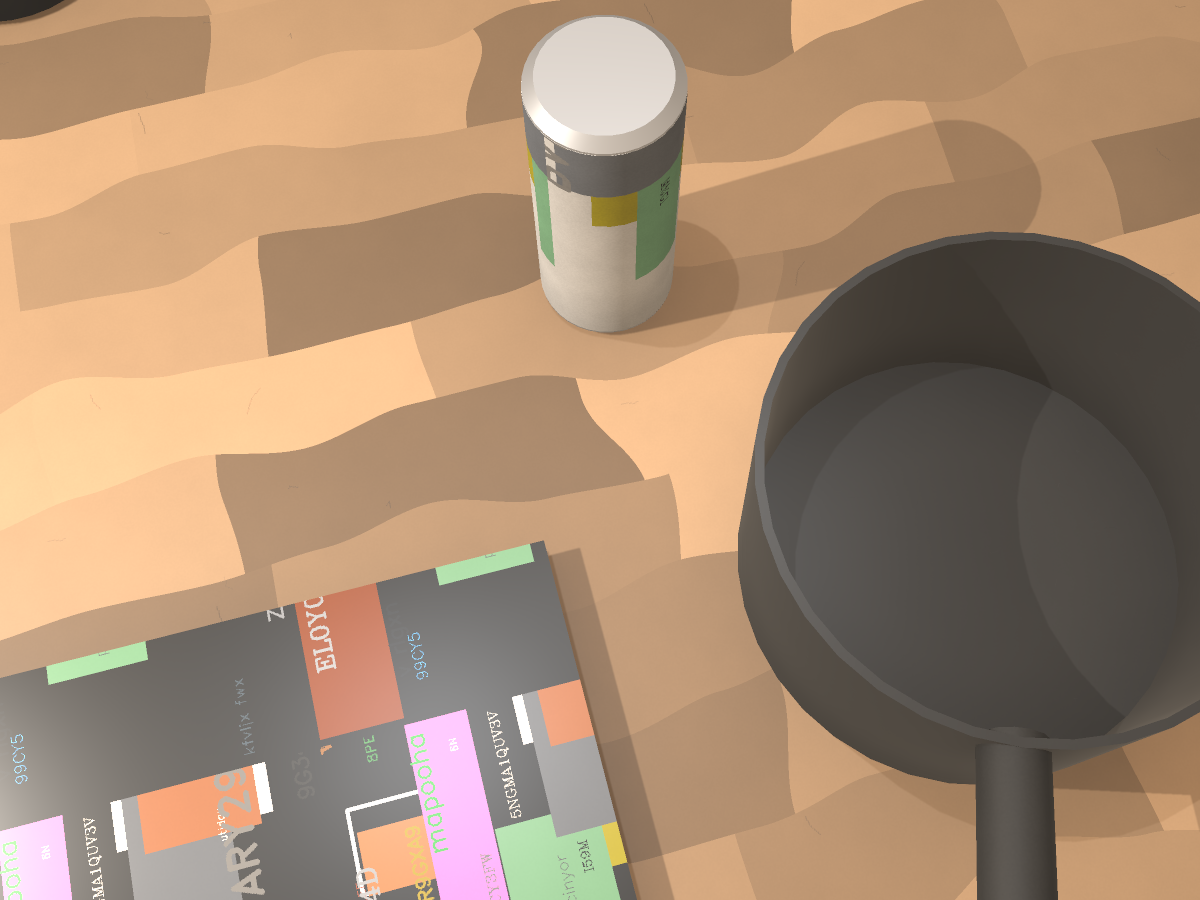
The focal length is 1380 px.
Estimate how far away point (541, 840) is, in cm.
46.6
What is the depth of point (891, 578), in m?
0.509
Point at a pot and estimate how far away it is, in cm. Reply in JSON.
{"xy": [984, 522], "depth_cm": 51.6}
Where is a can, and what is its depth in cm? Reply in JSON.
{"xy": [605, 167], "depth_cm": 43.6}
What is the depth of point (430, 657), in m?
0.489
